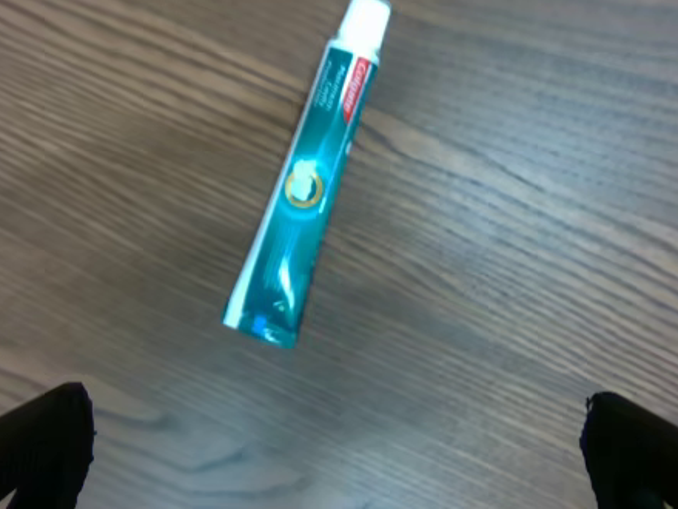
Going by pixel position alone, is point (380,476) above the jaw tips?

no

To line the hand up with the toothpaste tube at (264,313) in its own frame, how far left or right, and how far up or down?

left: 3.2 centimetres, down: 5.2 centimetres

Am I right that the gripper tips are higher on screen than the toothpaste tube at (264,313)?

no

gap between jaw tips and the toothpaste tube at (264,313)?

12.1 centimetres

